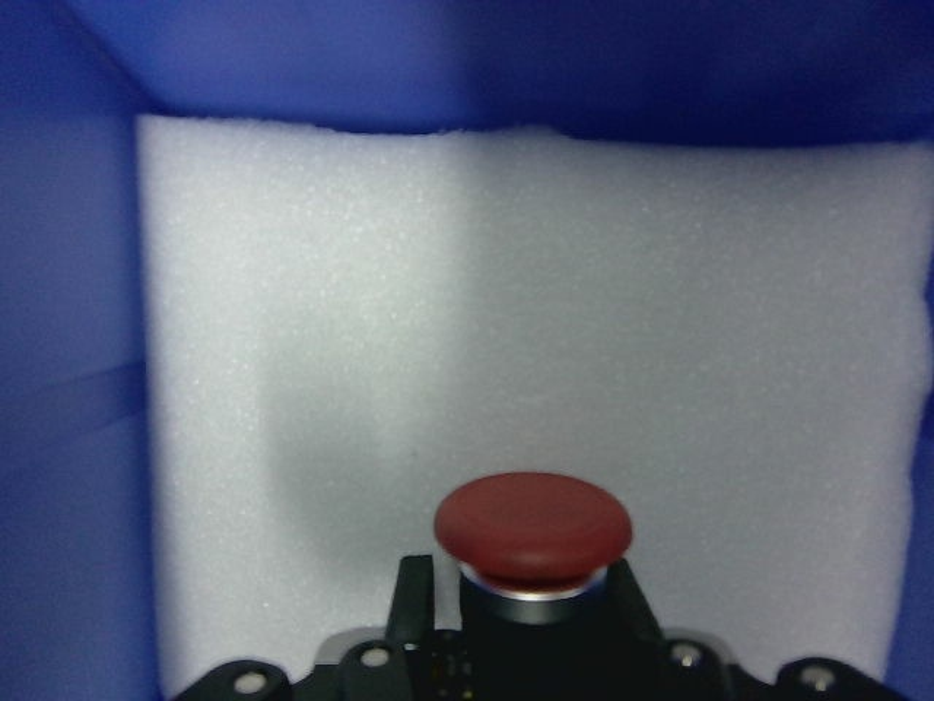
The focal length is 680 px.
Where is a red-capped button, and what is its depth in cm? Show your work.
Location: (536, 532)
Edge pixels: (435, 530), (631, 530)
Size in pixels = 631 - 435 = 196 px
Physical size ≈ 3.8 cm
Distance from the camera = focal length * physical size / size in pixels = 680 * 3.8 / 196 = 13.2 cm
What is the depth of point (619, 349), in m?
0.149
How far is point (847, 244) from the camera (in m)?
0.144
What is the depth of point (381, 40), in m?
0.122
